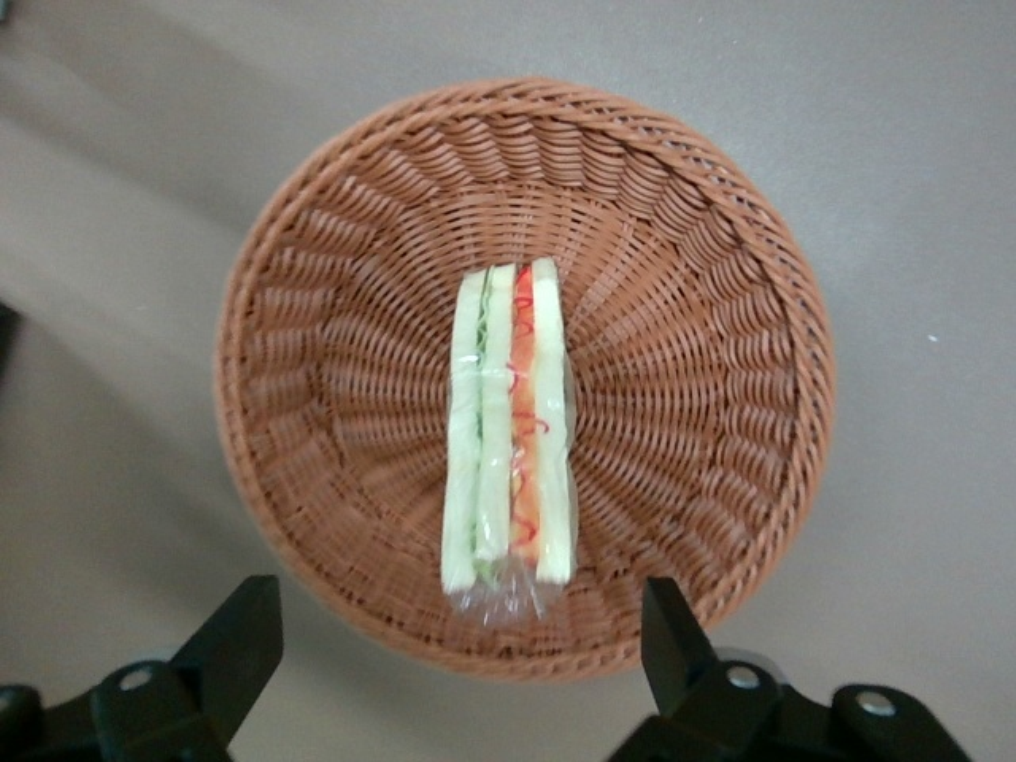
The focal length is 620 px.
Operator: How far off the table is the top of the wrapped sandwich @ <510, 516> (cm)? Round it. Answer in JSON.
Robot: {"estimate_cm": 12}
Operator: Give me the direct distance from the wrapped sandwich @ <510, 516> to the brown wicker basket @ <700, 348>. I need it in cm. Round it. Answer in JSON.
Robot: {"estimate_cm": 14}
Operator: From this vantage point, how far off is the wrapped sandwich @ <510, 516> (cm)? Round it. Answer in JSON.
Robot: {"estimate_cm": 24}
